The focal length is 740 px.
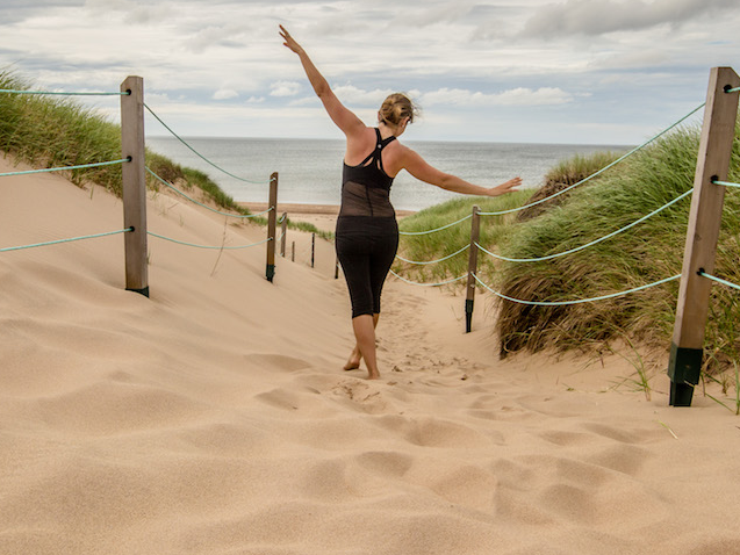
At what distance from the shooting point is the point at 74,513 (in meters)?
2.07

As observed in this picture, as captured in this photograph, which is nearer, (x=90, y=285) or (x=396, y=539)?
(x=396, y=539)

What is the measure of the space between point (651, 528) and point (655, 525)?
0.10 ft

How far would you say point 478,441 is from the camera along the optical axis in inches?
122

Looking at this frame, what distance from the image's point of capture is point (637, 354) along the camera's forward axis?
4972 millimetres

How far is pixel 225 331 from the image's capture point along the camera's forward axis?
4967 mm

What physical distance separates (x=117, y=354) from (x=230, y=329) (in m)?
1.62

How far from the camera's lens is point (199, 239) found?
8.51m

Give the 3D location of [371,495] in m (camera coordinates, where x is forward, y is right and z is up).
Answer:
(2.42, 0.00, -0.70)

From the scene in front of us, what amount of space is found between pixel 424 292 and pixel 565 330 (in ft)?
19.6

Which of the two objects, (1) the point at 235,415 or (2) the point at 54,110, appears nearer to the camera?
(1) the point at 235,415

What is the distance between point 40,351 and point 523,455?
2.12 metres

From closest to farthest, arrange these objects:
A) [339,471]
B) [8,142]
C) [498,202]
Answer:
1. [339,471]
2. [8,142]
3. [498,202]

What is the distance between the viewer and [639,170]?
608 cm

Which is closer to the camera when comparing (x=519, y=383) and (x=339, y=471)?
(x=339, y=471)

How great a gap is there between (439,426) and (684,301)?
60.3 inches

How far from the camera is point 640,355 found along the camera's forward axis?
4.93 meters

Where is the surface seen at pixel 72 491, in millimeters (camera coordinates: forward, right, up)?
(2151, -884, -636)

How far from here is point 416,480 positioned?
2.64 meters

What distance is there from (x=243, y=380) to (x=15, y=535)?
189 cm

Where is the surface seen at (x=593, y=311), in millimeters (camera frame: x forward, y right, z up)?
(5497, 1591, -241)

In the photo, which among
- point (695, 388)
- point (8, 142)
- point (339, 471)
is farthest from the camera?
point (8, 142)

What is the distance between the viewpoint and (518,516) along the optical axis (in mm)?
2394
